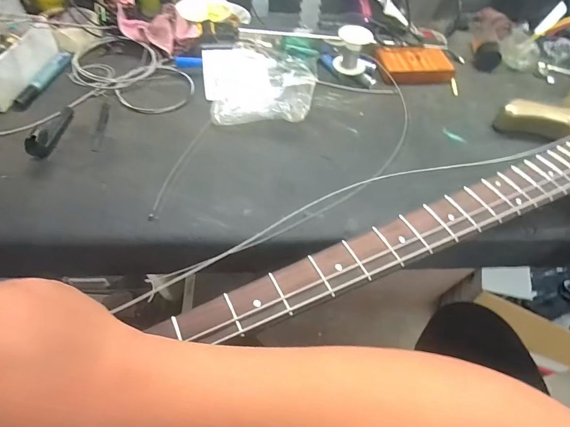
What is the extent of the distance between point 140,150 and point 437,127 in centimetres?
43.0

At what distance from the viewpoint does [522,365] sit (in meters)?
0.559

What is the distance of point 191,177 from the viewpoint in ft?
1.424

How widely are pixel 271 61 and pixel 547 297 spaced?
849mm

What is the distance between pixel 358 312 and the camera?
1.097 metres

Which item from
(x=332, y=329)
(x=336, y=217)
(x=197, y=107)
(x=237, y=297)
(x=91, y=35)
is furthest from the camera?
(x=332, y=329)

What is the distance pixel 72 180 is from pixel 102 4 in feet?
1.435

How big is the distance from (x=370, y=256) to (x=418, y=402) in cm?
14.9

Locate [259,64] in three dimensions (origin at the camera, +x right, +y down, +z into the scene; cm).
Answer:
(-4.1, -24.2, 57.1)

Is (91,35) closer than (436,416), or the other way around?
(436,416)

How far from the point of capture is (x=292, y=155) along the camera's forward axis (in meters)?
0.469

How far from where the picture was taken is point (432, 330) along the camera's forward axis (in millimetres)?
668

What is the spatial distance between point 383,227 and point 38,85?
522 mm

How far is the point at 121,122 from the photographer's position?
19.13 inches

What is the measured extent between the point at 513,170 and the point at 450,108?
0.677ft

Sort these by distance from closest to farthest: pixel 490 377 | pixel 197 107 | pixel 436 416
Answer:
pixel 436 416, pixel 490 377, pixel 197 107

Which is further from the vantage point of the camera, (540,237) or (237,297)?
(540,237)

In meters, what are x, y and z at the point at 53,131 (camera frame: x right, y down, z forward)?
(-0.299, -0.106, 0.456)

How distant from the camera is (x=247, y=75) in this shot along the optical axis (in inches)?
22.19

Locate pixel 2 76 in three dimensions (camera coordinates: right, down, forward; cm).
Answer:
(-37.8, -18.4, 47.1)

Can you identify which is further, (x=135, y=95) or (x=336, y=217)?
(x=135, y=95)

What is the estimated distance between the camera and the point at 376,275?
0.320 m

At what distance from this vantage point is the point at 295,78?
22.40 inches
